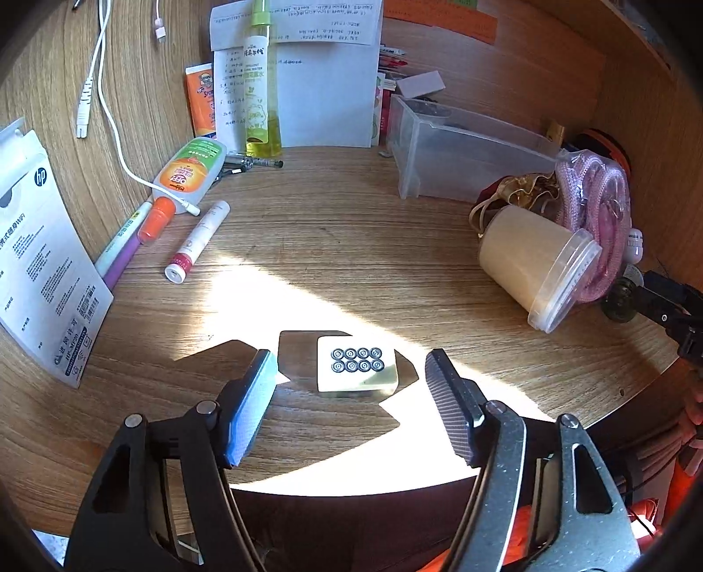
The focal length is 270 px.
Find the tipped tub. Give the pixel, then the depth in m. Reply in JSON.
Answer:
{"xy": [532, 264], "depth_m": 0.121}

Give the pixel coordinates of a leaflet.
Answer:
[40, 255]

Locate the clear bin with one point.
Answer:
(462, 167)

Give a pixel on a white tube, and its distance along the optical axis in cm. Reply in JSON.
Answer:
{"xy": [198, 242], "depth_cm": 16.5}

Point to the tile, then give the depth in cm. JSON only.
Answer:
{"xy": [357, 368], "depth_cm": 10.7}

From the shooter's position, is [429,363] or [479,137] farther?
[479,137]

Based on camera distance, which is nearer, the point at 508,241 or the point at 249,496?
the point at 249,496

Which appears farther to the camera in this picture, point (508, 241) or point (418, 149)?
point (418, 149)

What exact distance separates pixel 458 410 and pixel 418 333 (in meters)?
0.068

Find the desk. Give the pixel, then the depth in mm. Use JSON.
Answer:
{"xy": [334, 247], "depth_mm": 186}

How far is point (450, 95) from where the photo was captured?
372 millimetres

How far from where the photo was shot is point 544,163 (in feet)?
0.636

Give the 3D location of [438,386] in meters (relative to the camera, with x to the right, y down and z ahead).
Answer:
(0.033, 0.039, 0.095)

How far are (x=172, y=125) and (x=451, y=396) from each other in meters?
0.358

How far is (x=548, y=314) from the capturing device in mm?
113

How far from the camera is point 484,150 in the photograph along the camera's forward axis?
0.195m

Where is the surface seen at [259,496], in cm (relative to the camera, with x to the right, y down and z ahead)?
(-3.9, 8.8, 8.2)

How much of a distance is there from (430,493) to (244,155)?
33.9cm

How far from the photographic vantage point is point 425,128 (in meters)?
0.185

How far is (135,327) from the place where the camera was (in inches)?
5.05

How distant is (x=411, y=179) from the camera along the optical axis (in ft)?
0.741

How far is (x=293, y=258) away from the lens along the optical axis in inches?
6.91
